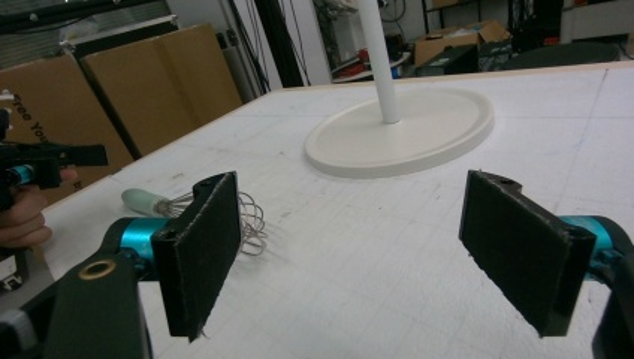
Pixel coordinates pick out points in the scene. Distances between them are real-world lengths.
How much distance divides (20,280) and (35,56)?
2.08 metres

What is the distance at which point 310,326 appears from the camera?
0.18 meters

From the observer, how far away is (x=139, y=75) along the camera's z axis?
6.064ft

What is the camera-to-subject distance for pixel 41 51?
1.79 m

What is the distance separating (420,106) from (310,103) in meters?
0.24

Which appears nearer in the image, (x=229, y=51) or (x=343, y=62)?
(x=229, y=51)

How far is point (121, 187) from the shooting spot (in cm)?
48.8

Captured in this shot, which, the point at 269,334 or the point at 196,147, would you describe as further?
the point at 196,147

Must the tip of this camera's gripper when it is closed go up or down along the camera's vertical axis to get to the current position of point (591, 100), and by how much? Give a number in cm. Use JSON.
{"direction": "up", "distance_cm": 8.1}

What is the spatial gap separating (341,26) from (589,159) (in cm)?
318.0

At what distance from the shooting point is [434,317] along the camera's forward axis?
164 millimetres

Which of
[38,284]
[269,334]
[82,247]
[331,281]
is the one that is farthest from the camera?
[82,247]

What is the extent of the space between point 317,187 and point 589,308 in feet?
0.70

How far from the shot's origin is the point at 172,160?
1.744 ft

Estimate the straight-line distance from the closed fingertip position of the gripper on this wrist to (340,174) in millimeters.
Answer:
207

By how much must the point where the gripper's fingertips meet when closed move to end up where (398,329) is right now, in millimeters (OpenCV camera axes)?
(33, 70, 51)

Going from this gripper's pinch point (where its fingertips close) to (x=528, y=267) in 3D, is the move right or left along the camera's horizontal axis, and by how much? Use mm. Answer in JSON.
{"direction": "right", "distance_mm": 42}

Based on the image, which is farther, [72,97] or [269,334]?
[72,97]

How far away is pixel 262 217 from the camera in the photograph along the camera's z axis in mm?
284

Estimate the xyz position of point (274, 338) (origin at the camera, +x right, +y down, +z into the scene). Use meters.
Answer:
(-0.024, 0.089, 0.180)

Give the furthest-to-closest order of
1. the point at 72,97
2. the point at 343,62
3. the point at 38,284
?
1. the point at 343,62
2. the point at 72,97
3. the point at 38,284

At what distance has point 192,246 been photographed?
7.1cm

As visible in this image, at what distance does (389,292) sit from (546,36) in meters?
3.16

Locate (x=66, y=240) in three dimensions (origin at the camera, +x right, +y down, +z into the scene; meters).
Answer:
(-0.293, 0.072, 0.378)

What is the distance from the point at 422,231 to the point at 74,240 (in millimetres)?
384

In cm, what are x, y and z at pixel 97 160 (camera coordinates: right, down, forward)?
(-24.0, -2.0, 35.5)

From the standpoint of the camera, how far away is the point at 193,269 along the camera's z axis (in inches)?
2.80
